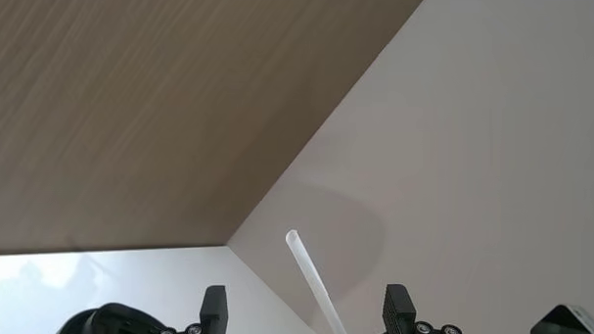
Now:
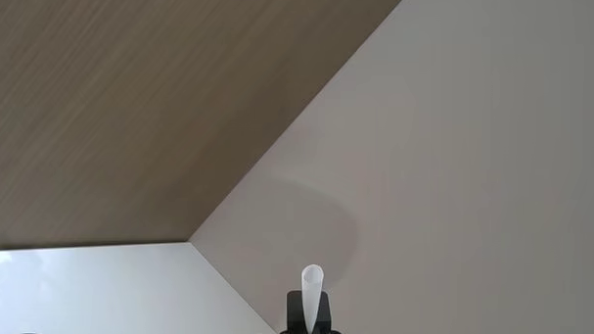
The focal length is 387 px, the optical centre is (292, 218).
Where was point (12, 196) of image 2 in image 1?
[83, 206]
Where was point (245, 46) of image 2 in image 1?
[269, 65]
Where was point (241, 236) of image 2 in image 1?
[274, 238]
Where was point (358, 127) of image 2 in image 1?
[379, 130]
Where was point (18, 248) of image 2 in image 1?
[86, 251]
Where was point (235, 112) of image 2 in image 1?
[263, 123]
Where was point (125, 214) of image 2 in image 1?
[171, 220]
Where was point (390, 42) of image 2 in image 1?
[405, 48]
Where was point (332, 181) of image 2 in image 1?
[356, 182]
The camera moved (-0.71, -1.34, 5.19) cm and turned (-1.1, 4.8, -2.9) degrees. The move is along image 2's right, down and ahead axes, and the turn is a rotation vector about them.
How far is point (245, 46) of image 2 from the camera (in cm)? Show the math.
Same point in image 1: (269, 65)
Lens distortion: small
Corrected for the turn = (269, 65) rotated by (1.1, -4.8, 2.9) degrees = (244, 53)
Disparity in y = 53 - 46 = 7 px, too small to triangulate
Depth by eye: about 44.9 cm
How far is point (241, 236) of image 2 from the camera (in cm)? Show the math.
Same point in image 1: (274, 238)
Lens distortion: small
Corrected for the turn = (274, 238) rotated by (1.1, -4.8, 2.9) degrees = (241, 229)
Disparity in y = 229 - 236 = -7 px, too small to triangulate
Depth by eye: about 76.7 cm
